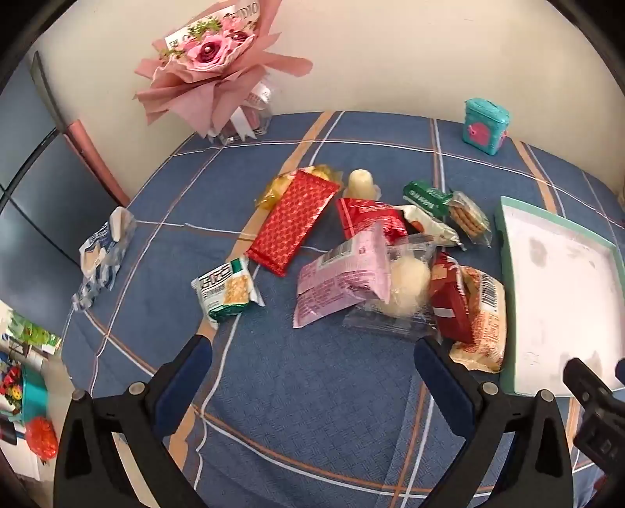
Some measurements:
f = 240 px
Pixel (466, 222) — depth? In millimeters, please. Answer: 207 mm
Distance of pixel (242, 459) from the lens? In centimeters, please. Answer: 16.2 cm
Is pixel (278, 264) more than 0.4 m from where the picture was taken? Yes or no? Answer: no
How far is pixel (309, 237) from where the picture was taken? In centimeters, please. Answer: 27.7 cm
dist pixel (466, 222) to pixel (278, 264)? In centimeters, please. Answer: 20.6 cm
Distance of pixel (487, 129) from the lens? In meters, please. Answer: 0.273 m
